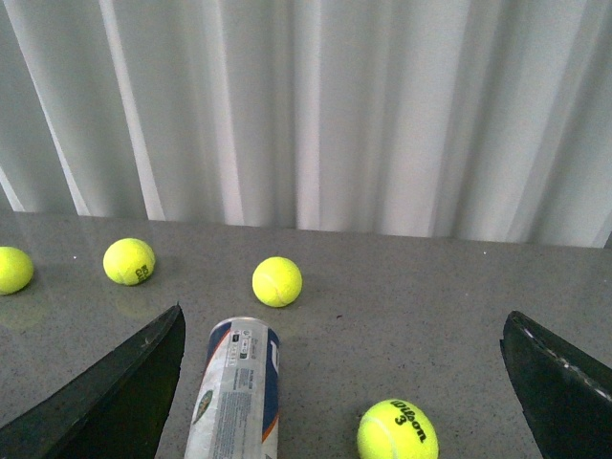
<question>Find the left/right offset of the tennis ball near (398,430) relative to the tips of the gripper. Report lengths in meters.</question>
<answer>right by 0.066 meters</answer>
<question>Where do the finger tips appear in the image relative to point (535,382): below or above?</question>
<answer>above</answer>
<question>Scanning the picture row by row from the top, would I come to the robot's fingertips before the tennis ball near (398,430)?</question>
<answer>yes</answer>
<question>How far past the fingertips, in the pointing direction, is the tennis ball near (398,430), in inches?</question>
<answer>4.3 inches</answer>
